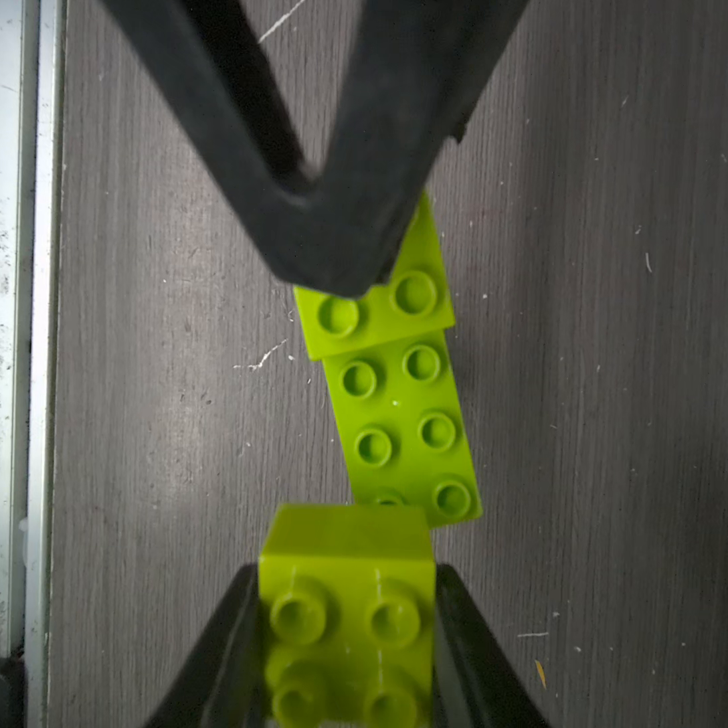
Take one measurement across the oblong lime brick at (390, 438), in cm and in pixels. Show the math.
Physical size ≈ 3.0 cm
Endpoints: (343, 449), (462, 422)
Size in pixels = √((462 − 343)² + (449 − 422)²) = 122 px
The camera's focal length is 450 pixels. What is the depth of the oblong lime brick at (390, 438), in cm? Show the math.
Distance from the camera = focal length × physical size ÷ size in pixels = 450 × 3.0 ÷ 122 = 11.1 cm
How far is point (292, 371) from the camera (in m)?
0.241
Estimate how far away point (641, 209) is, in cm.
22.9
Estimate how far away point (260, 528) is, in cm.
24.5
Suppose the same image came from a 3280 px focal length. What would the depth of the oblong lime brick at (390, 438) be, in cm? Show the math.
Distance from the camera = focal length × physical size ÷ size in pixels = 3280 × 3.0 ÷ 122 = 80.7 cm
